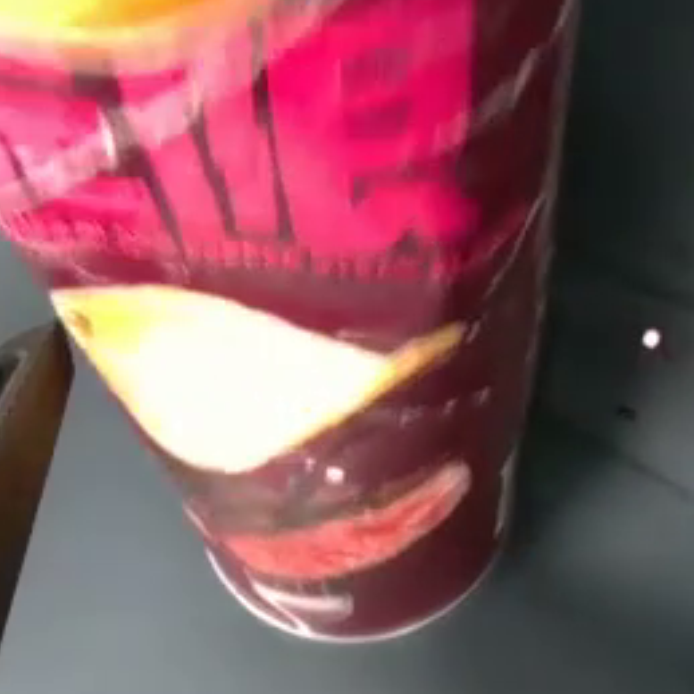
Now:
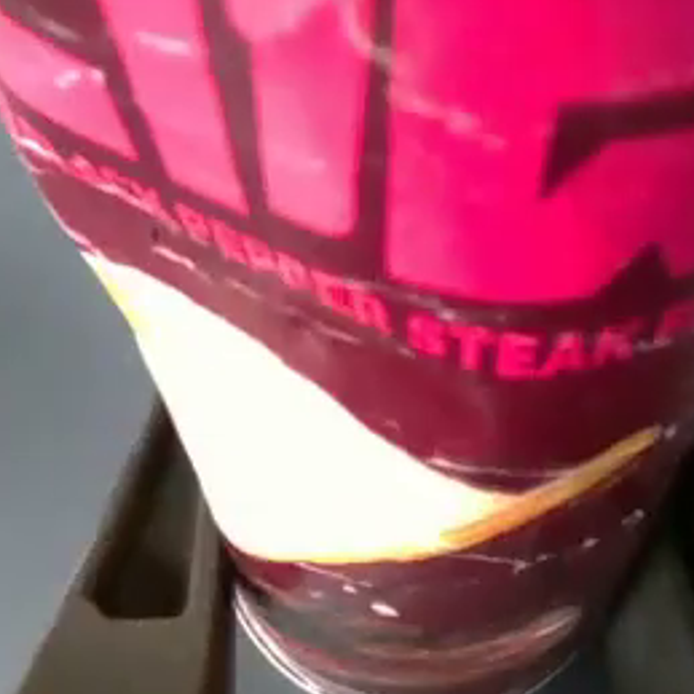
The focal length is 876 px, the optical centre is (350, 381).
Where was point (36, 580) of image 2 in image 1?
[104, 562]
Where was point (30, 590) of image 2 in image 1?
[100, 571]
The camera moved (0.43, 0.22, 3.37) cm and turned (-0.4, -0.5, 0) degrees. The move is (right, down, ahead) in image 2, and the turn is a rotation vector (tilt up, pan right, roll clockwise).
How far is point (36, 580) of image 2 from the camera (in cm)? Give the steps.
In image 1: (104, 562)
Lens distortion: small
Without the rotation = (104, 562) rotated by (0.4, 0.5, 0) degrees = (113, 555)
Parallax in x = 113 - 36 = 77 px
Pixels from centre = 113 - 350 = -237 px
Depth = (focal length * move right - pixels from centre * move ahead) / parallax = (876 * 0.43 - (-237) * 3.37) / 77 = (376.68 - (-798.69)) / 77 = 1175.37 / 77 = 15.3 cm
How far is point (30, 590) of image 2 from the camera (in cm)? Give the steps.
In image 1: (100, 571)
Lens distortion: small
Without the rotation = (100, 571) rotated by (0.4, 0.5, 0) degrees = (109, 564)
Parallax in x = 109 - 30 = 79 px
Pixels from centre = 109 - 350 = -241 px
Depth = (focal length * move right - pixels from centre * move ahead) / parallax = (876 * 0.43 - (-241) * 3.37) / 79 = (376.68 - (-812.17)) / 79 = 1188.85 / 79 = 15.0 cm
